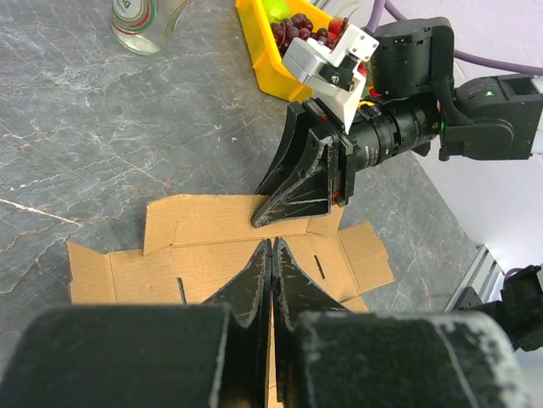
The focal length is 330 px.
What is the distance between the camera and the surface at (149, 87), in metres? 0.373m
Give the depth of the surface at (294, 306) relative to the camera. In metres, please. 0.077m
The surface at (445, 147) — depth, in metres? 0.309m
When you look at this picture and think about how far things are from the camera, which would you say is nearer, the surface at (197, 331) or the surface at (462, 49)? the surface at (197, 331)
depth from camera for the surface at (416, 112)
In metres, please. 0.315m
Quick one: depth of the surface at (366, 142), in metres? 0.309m
How far do you reckon the surface at (416, 112) is from the surface at (197, 331), in metres? 0.331m
how far is it the surface at (462, 49) to the surface at (366, 142)
In metres, please. 0.558m
